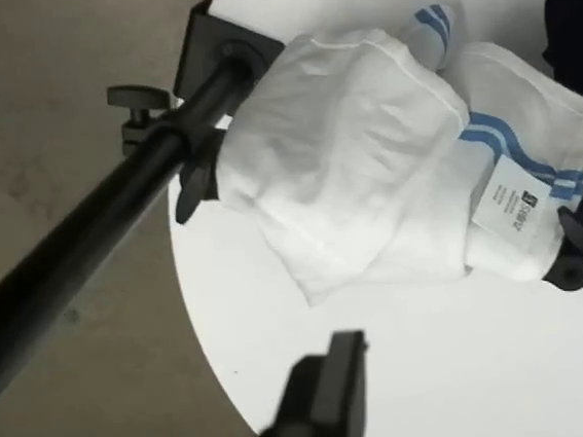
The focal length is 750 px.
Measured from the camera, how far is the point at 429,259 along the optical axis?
436 millimetres

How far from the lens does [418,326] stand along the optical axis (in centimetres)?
76.4

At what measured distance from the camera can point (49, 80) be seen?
1.565 meters

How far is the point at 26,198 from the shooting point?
167.6 centimetres

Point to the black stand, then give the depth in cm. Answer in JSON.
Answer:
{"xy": [25, 293], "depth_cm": 36.7}

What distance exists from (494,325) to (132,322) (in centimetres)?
113.6

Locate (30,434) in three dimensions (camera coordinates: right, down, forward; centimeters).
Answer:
(-61.8, 52.5, 192.8)

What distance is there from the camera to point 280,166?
46.5cm

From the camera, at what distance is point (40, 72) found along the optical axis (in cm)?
156.3

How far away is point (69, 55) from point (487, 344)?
1080 millimetres

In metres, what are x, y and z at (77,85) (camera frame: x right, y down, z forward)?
(-0.396, -0.249, 1.558)

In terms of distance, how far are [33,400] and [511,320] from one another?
4.731 ft

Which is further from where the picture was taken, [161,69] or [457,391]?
[161,69]

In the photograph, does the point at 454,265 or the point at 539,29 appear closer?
the point at 454,265

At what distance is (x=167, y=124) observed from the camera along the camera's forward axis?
0.525m

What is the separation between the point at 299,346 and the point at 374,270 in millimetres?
377

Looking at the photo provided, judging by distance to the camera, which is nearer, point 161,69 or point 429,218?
point 429,218

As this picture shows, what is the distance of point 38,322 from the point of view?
36.3 centimetres
